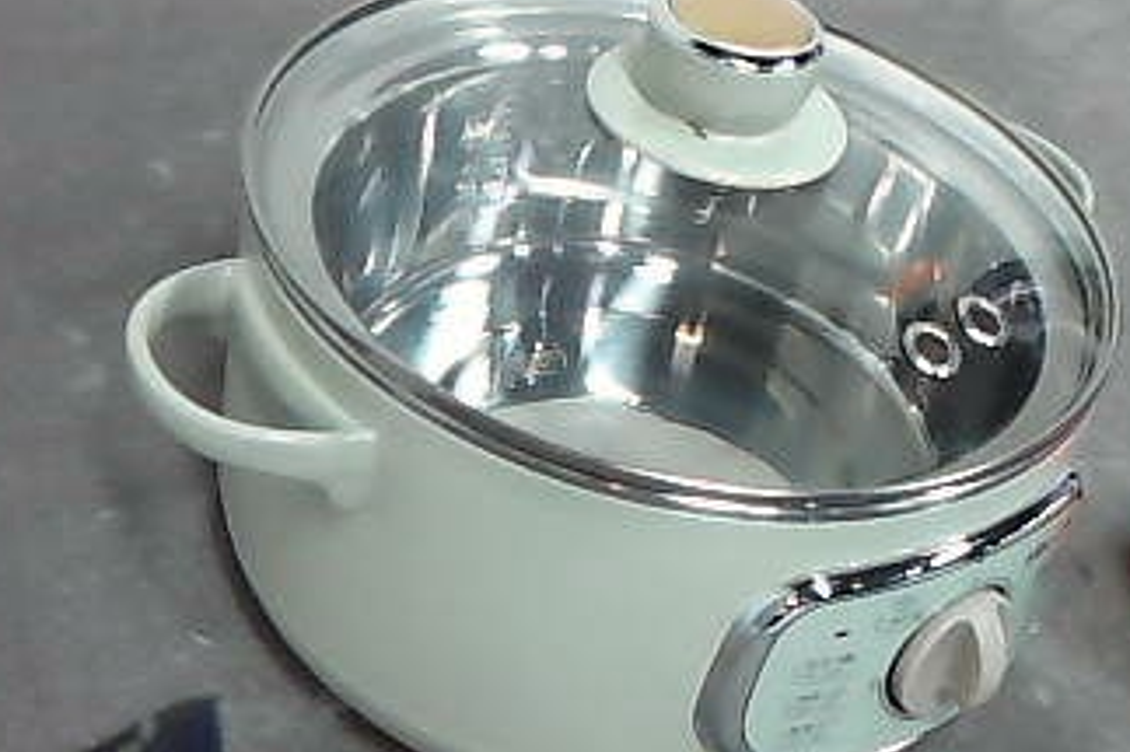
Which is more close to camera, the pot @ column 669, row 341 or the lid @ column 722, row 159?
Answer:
the lid
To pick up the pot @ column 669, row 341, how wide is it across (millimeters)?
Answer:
227 millimeters
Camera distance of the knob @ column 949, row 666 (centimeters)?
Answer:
39.7 centimeters
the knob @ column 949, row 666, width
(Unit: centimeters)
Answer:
3.4 centimeters
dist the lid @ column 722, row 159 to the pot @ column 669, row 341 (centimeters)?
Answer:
15.4 centimeters
